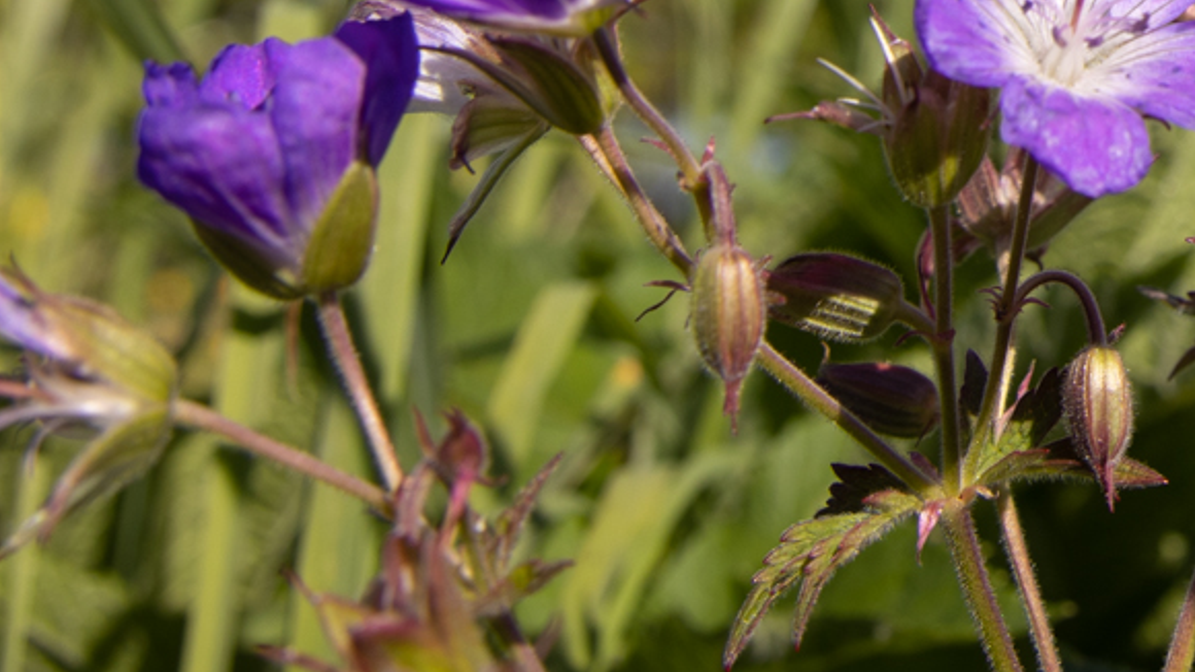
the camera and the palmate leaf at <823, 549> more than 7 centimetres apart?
Yes

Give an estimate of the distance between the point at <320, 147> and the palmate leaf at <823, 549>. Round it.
Best guess: 4 centimetres.

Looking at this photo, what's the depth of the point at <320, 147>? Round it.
13 centimetres or so.

